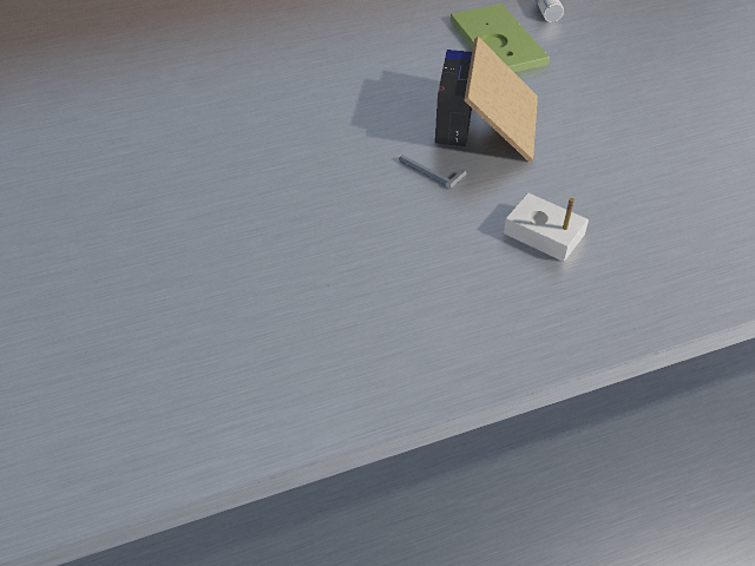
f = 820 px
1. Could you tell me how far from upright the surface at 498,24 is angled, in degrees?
90°
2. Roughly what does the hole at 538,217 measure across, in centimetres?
1.9 cm
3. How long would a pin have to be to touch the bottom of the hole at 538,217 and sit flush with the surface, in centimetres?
0.9 cm
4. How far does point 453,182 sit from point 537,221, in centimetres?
10.0 cm
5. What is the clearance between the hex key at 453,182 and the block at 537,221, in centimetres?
7.4 cm
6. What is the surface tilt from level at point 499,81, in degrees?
43°
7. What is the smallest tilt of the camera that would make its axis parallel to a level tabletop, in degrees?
49°
